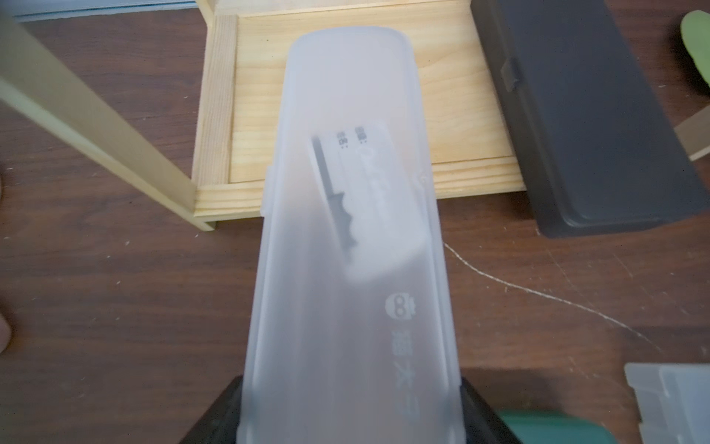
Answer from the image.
The distance between the lens and the black case near (x=575, y=115) is 5.5 in.
Of the two, point (x=384, y=93) and point (x=327, y=200), the one nearest the camera is point (x=327, y=200).
In camera coordinates, point (x=626, y=112) has a depth of 5.5 in.
Of point (x=614, y=171) and point (x=84, y=206), the one with the larger depth is point (x=84, y=206).
